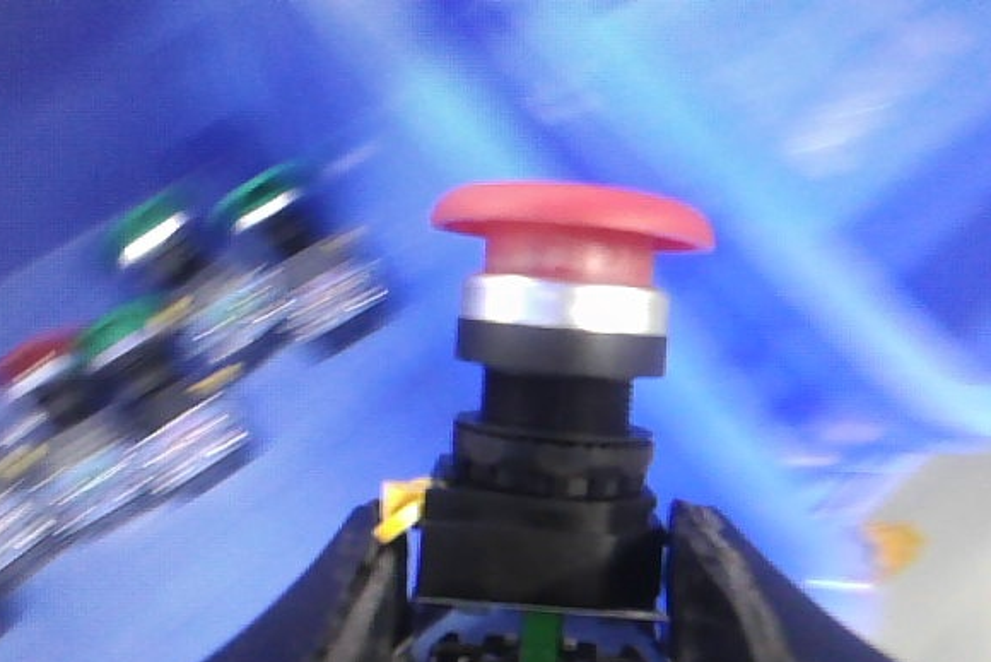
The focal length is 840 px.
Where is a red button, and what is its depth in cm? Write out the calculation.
Position in the image: (571, 231)
Edge pixels: (432, 223), (714, 241)
Size in the image = √((714 − 432)² + (241 − 223)²) = 283 px
Physical size ≈ 3.7 cm
Depth = focal length × physical size / size in the image = 840 × 3.7 / 283 = 11.0 cm
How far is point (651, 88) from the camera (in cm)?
25.1
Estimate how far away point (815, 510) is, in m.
0.21
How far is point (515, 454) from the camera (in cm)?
10.5
